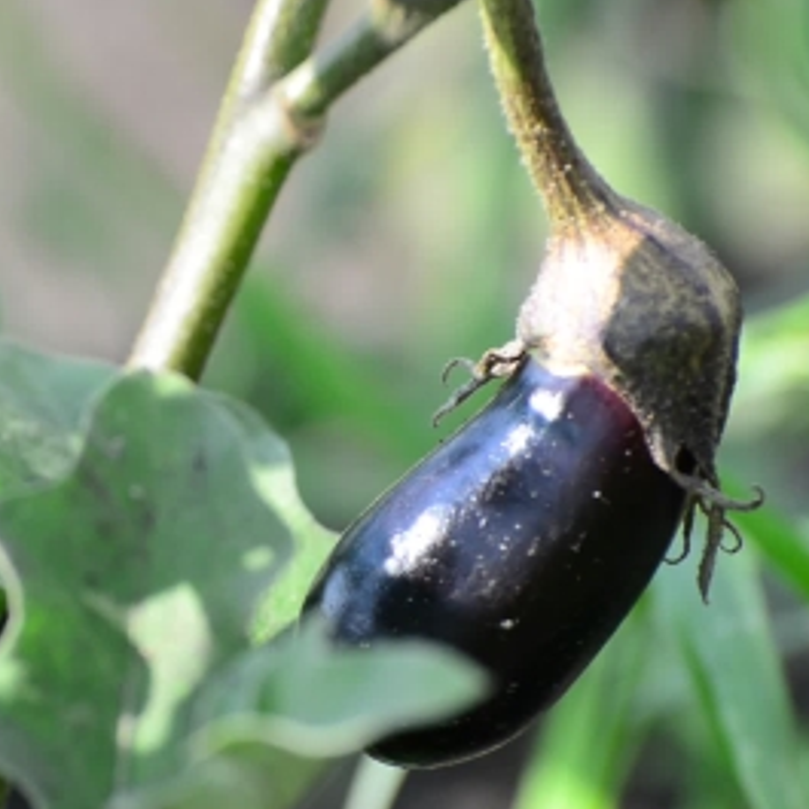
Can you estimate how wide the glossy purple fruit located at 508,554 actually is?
That'd be about 6.0 centimetres.
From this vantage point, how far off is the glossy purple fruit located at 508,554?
Around 74.6 centimetres.
